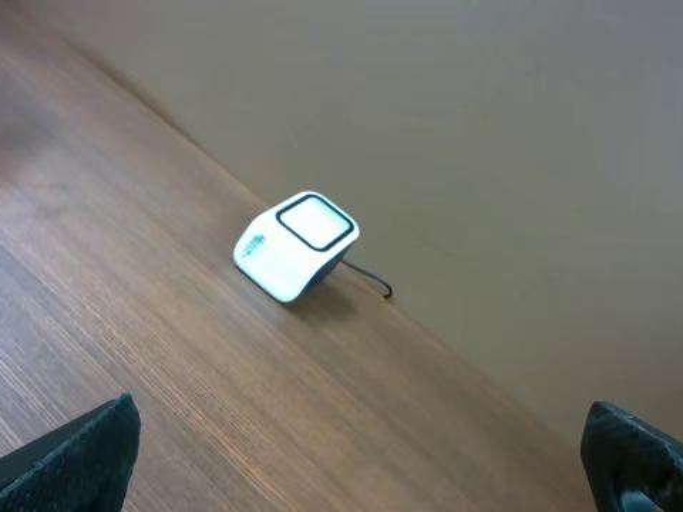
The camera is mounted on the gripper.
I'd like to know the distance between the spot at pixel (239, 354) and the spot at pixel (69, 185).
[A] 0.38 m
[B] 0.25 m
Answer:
B
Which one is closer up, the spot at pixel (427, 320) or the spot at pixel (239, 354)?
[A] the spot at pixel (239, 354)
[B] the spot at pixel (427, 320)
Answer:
A
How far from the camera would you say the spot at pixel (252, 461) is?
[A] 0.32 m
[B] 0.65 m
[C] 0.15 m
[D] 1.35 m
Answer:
A
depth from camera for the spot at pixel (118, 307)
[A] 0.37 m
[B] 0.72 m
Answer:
A
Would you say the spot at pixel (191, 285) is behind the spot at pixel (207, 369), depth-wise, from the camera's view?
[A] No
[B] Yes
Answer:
B
